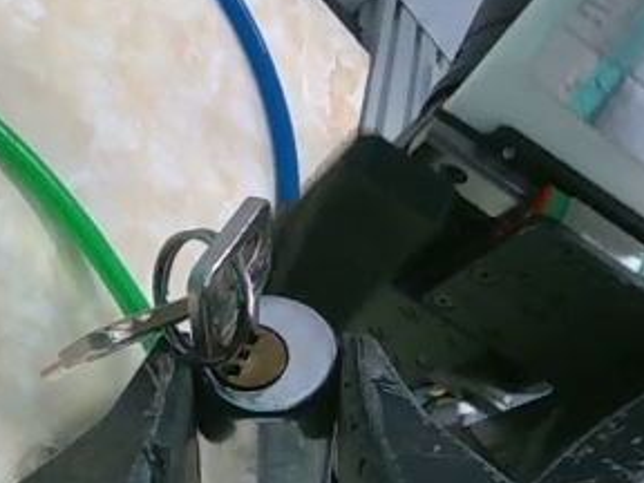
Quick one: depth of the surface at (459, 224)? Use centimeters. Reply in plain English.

In camera coordinates, the surface at (459, 224) has a depth of 21.0 centimeters.

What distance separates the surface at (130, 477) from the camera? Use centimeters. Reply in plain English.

From the viewpoint of this photo, the surface at (130, 477) is 9.0 centimeters away.

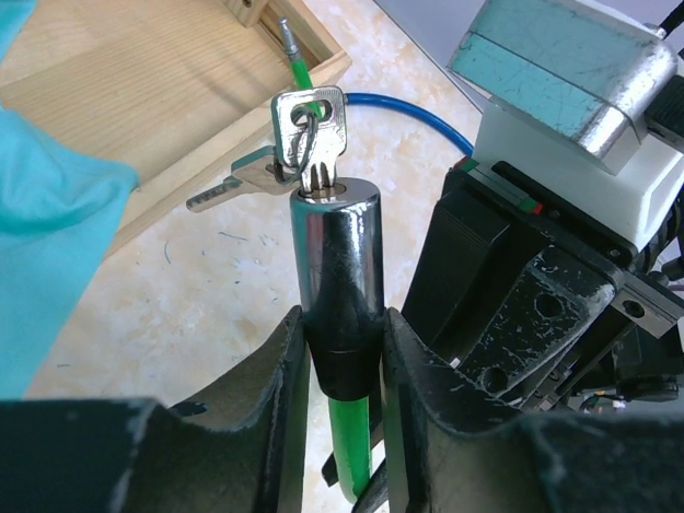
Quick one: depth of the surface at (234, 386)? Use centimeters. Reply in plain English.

In camera coordinates, the surface at (234, 386) has a depth of 8.6 centimeters.

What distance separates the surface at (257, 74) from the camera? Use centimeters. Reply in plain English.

From the viewpoint of this photo, the surface at (257, 74) is 44.9 centimeters away.

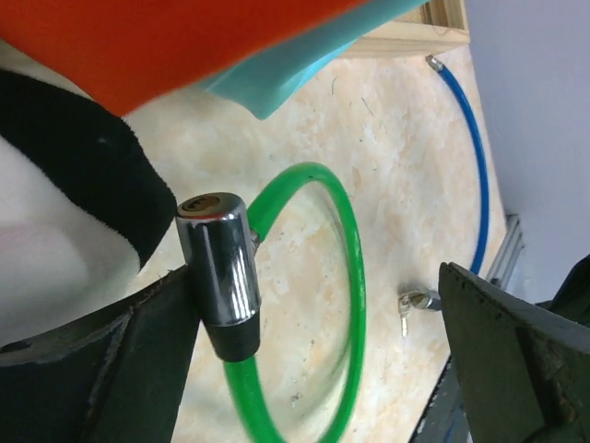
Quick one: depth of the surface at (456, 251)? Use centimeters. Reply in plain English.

In camera coordinates, the surface at (456, 251) has a depth of 53.9 centimeters.

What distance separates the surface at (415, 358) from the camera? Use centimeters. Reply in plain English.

From the viewpoint of this photo, the surface at (415, 358) is 43.1 centimeters away.

